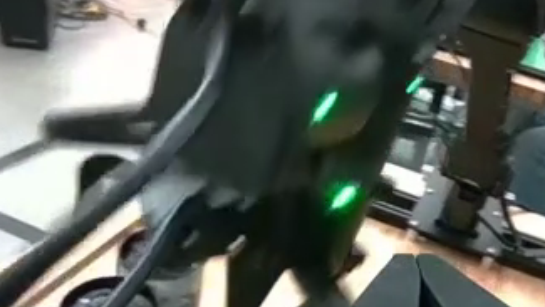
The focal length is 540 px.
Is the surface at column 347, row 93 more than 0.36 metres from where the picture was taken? Nope.
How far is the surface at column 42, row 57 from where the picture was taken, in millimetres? About 3397 millimetres.
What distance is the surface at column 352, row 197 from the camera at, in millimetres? About 249 millimetres.
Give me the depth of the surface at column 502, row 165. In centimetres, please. About 61.5 centimetres.
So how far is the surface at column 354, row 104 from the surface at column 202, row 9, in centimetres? About 5.9 centimetres.
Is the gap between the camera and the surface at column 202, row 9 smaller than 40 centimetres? Yep.
